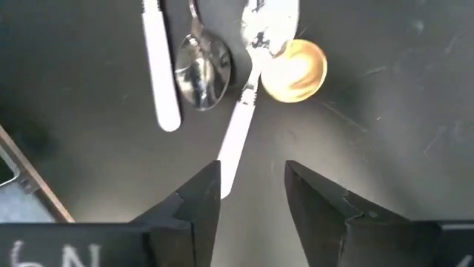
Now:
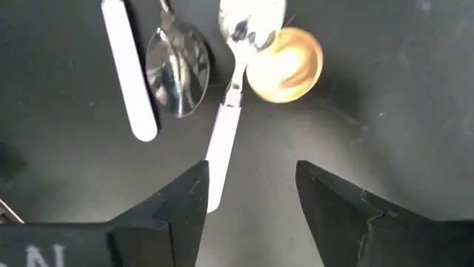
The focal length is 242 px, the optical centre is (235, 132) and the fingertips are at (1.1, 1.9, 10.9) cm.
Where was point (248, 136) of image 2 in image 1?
[260, 130]
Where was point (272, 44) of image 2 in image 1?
[285, 52]
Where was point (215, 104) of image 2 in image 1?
[232, 102]
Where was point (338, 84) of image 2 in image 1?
[342, 88]
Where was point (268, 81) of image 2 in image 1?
[280, 82]
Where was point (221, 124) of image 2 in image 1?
[236, 119]
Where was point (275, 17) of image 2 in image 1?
[289, 28]
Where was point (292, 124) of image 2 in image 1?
[299, 121]
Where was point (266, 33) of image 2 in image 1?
[280, 43]
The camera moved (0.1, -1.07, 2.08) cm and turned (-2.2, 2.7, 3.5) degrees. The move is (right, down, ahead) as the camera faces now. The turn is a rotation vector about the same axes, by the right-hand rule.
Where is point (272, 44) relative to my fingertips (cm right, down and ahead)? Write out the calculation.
In image 1: (285, 52)
Lens distortion: small
With the camera's turn undone = (285, 52) rotated by (2.2, -2.7, -3.5) degrees = (269, 40)
Shift in y = 40 - 44 = -4 px, too small to triangulate
Estimated depth ≈ 12.7 cm
Right of the camera = (x - centre x) × depth / focal length = (272 - 235) × 12.7 / 242 = 1.9 cm
Down from the camera = (y - centre y) × depth / focal length = (44 - 132) × 12.7 / 242 = -4.6 cm
From the fingertips = (right, down, depth) - fingertips = (1.9, -4.6, 12.7) - (1.1, 1.9, 10.9) = (0.8, -6.5, 1.8) cm
Between the fingers? no
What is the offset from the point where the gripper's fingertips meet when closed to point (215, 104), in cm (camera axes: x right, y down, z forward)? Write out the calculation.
In image 1: (232, 102)
Lens distortion: small
With the camera's turn undone = (232, 102) rotated by (2.2, -2.7, -3.5) degrees = (218, 93)
Shift in y = 93 - 104 = -11 px
Pixels from centre = 93 - 132 = -39 px
Depth = (focal length × move down - pixels from centre × move ahead) / shift = (242 × (-1.07) - (-39) × 2.08) / (-11) = (-258.94 - (-81.12)) / (-11) = -177.82 / (-11) = 16.2 cm
Right of the camera = (x - centre x) × depth / focal length = (215 - 235) × 16.2 / 242 = -1.3 cm
Down from the camera = (y - centre y) × depth / focal length = (104 - 132) × 16.2 / 242 = -1.9 cm
From the fingertips = (right, down, depth) - fingertips = (-1.3, -1.9, 16.2) - (1.1, 1.9, 10.9) = (-2.4, -3.8, 5.3) cm
Between the fingers? no
